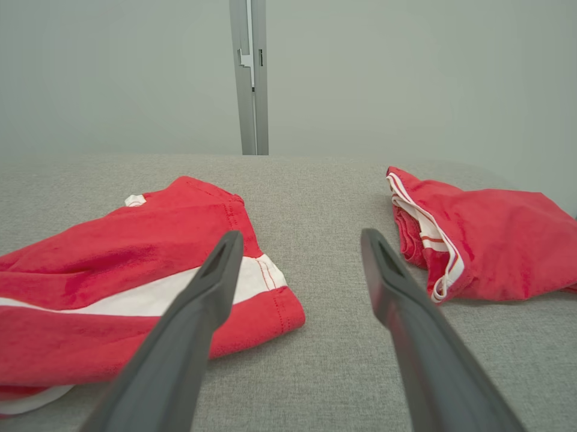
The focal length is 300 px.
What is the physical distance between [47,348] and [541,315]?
0.345 meters

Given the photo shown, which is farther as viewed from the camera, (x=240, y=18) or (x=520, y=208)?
(x=240, y=18)

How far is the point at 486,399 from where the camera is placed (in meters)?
0.054

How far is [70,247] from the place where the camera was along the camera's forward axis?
206mm

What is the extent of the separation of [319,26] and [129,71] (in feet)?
1.378

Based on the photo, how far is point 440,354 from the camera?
6.3 centimetres

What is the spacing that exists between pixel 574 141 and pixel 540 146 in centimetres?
9.7

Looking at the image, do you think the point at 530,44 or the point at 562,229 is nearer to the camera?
the point at 562,229

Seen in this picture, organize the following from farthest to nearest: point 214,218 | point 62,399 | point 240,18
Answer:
point 240,18 > point 214,218 > point 62,399

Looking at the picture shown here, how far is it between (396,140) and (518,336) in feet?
1.916

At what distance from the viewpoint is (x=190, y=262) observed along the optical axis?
0.730ft

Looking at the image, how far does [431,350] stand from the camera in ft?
0.212

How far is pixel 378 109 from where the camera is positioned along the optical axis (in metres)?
0.683

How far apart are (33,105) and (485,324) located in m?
0.935

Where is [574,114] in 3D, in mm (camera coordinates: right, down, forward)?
(710, -252, 697)

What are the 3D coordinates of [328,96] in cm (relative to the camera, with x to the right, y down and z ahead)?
(9.1, -27.3, 67.2)

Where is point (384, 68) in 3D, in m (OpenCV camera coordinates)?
(0.208, -0.320, 0.632)

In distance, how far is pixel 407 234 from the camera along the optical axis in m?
0.284

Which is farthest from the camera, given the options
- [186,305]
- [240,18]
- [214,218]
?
[240,18]

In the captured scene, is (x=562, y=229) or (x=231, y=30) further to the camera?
(x=231, y=30)

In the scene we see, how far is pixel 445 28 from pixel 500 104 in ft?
0.766

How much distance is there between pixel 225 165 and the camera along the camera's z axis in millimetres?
427

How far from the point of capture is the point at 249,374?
0.191m
